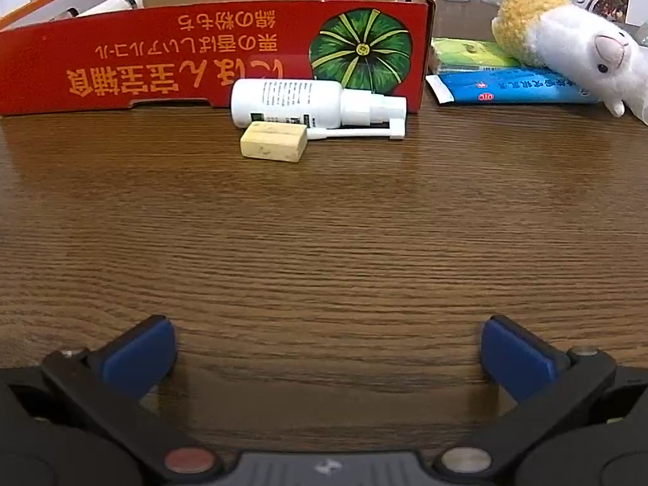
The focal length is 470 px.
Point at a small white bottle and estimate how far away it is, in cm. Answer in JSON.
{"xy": [324, 106], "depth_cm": 24.9}
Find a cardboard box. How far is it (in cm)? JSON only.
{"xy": [292, 15], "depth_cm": 24.5}
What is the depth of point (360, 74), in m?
0.265
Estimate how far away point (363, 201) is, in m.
0.214
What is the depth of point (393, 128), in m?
0.253
